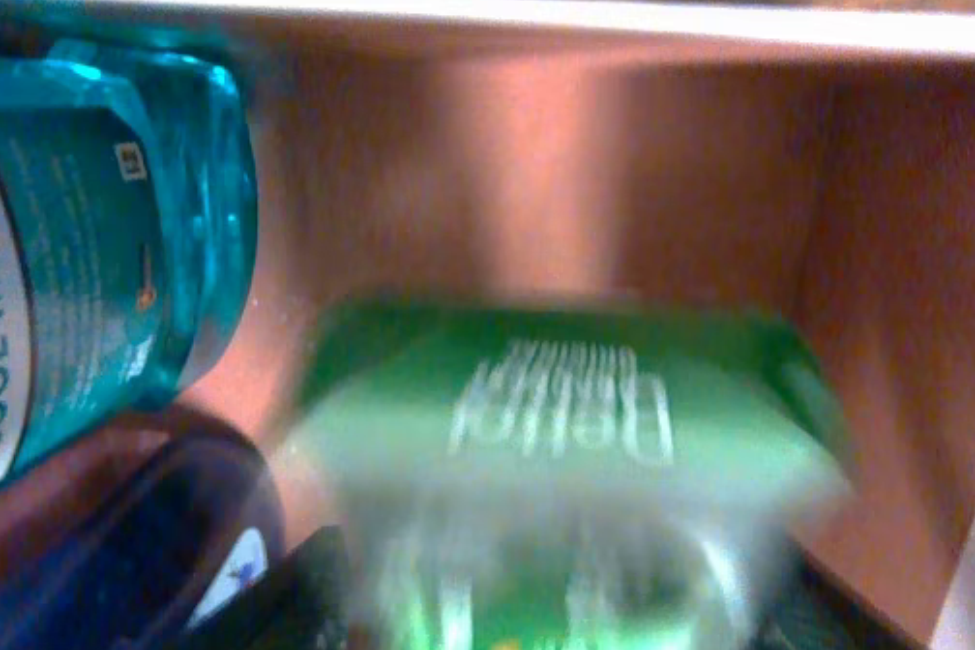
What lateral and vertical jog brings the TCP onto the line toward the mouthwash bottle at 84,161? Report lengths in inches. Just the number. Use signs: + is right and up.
-2.8, 2.1
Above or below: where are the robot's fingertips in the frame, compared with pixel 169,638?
Above.
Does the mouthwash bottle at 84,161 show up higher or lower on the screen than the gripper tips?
Higher.
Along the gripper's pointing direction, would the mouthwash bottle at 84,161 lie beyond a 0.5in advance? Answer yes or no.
Yes.
